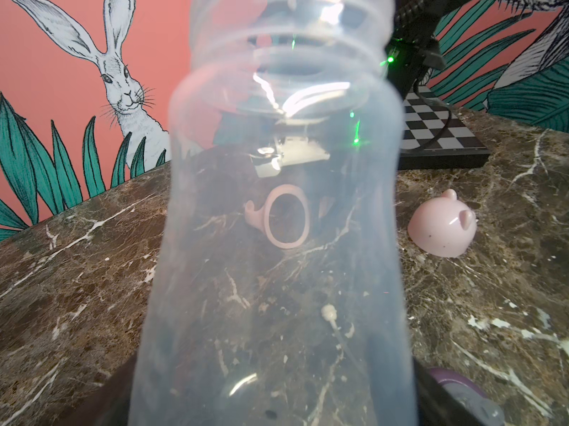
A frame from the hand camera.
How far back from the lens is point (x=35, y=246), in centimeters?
It's roughly 35.5 cm from the lens.
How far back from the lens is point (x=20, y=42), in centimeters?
It's roughly 30.8 cm from the lens.
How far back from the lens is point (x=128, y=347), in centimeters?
It's roughly 25.5 cm from the lens.
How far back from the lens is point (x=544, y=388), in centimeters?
It's roughly 22.9 cm from the lens.
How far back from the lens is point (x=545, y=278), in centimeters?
It's roughly 29.6 cm from the lens.
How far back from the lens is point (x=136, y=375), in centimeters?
It's roughly 6.7 cm from the lens.
